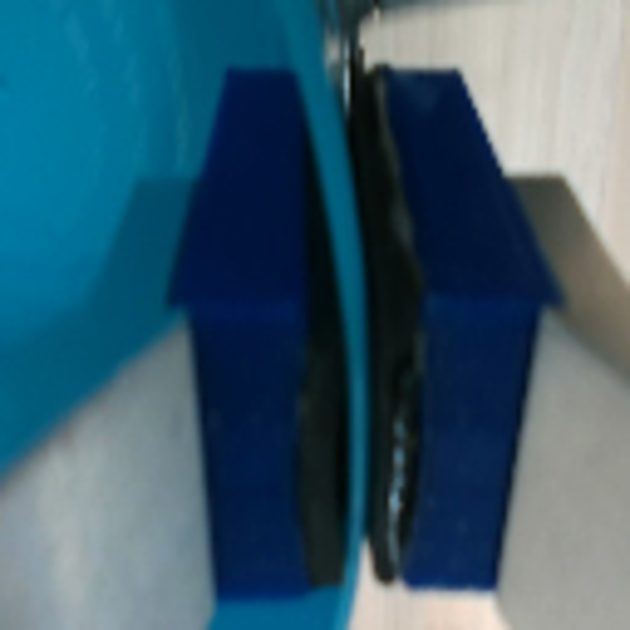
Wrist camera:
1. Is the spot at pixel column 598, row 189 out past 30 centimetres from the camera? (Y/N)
Y
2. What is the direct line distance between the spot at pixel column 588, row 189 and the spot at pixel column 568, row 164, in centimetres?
1.8 centimetres
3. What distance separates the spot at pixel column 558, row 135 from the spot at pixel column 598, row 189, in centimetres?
3.8 centimetres
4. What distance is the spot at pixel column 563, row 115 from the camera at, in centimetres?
36.6 centimetres
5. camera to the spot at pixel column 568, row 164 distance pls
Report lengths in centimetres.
37.5 centimetres
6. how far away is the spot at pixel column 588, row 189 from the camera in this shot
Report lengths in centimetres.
38.0 centimetres
